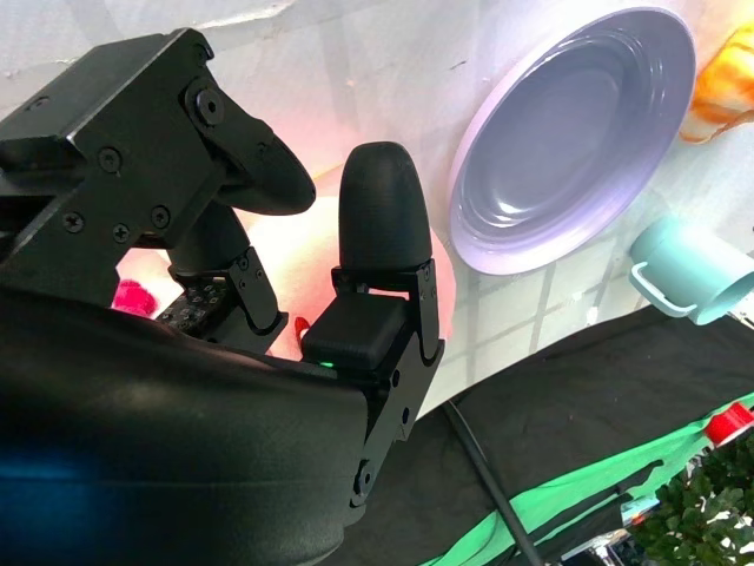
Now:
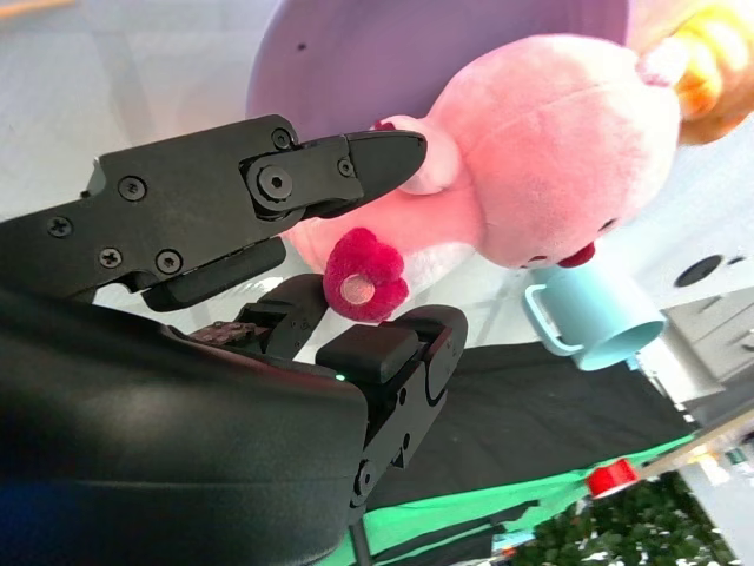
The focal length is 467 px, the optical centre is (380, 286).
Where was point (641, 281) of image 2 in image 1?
[721, 236]
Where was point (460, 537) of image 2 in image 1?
[590, 511]
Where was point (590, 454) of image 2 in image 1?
[703, 404]
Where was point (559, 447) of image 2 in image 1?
[670, 404]
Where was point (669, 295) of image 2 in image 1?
[750, 243]
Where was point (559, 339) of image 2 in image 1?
[671, 303]
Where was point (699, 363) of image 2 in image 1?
out of view
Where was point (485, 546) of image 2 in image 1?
[614, 518]
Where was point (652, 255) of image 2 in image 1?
[727, 212]
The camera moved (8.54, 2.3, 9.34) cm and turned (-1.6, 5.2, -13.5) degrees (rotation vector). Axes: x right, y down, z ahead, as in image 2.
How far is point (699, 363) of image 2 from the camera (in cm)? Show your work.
In image 1: out of view, so can't triangulate
Depth ≈ 124.9 cm
